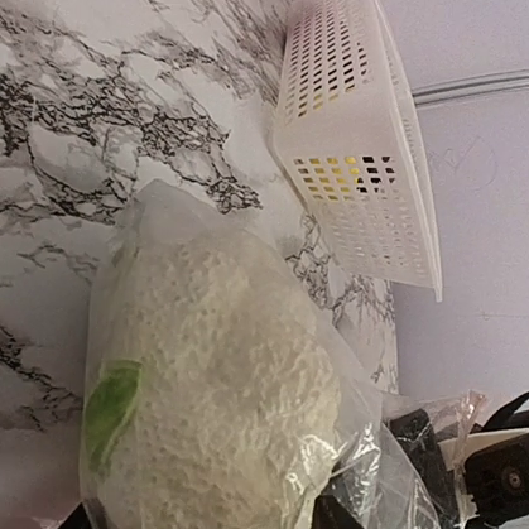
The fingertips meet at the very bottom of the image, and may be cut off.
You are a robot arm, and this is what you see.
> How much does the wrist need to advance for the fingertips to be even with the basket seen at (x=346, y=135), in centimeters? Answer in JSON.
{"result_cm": 21.9}
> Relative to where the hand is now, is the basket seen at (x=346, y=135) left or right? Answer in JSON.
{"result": "right"}
